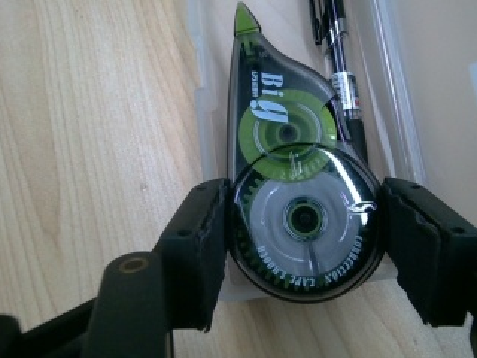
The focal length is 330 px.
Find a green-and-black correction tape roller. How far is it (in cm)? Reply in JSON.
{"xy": [306, 248], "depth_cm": 8.5}
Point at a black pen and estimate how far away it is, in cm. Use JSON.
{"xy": [331, 27], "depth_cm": 13.0}
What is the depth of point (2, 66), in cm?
13.5
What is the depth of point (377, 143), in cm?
13.3
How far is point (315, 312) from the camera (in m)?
0.122
